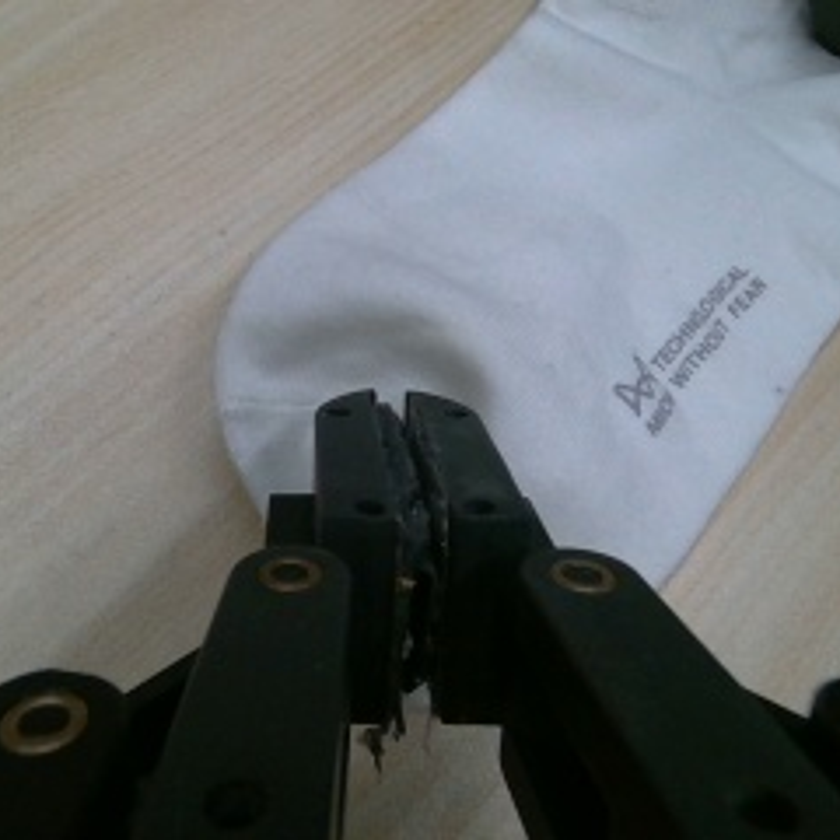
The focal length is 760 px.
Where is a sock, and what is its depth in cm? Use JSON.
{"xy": [589, 267], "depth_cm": 13.7}
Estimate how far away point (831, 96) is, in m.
0.16
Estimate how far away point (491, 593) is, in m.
0.08
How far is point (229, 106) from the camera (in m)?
0.14
